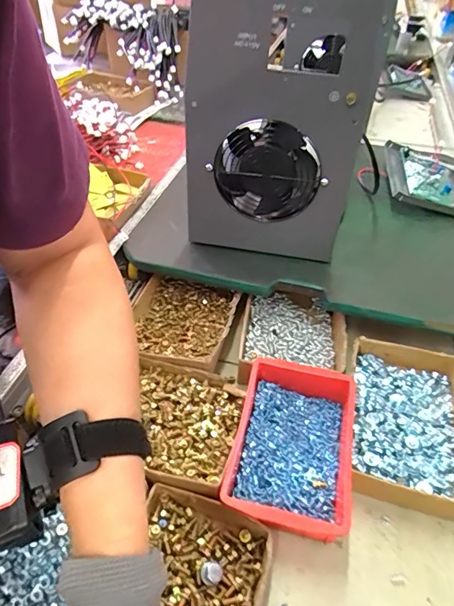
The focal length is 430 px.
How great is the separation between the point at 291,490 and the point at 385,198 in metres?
0.574

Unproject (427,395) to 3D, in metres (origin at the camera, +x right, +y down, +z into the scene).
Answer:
(0.274, 0.126, 0.591)

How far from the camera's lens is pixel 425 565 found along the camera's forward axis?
458mm

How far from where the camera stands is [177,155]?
100.6 cm

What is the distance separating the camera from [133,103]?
45.74 inches

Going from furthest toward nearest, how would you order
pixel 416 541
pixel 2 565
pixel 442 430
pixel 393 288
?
pixel 393 288 → pixel 442 430 → pixel 416 541 → pixel 2 565

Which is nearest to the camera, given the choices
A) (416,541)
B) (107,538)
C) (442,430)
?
(107,538)

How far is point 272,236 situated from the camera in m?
0.687

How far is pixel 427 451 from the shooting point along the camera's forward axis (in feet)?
1.736

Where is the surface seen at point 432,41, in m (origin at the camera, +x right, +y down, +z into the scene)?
(0.747, -0.949, 1.574)

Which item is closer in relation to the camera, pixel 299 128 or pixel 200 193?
pixel 299 128

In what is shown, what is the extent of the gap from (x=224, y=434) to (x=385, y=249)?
430mm

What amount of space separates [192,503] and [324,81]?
506 millimetres

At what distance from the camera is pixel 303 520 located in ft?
1.412

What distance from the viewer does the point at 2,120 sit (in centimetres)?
20.9

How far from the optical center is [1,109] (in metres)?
0.206

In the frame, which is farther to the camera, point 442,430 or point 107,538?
point 442,430

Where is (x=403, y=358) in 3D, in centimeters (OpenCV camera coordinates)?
(25.4, 7.9, 62.2)

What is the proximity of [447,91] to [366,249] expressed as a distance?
83.3 centimetres

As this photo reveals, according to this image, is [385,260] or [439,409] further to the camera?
[385,260]

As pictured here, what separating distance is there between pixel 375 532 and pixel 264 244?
1.389ft

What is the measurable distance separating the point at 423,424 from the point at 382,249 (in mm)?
309

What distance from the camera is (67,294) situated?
27.4 centimetres
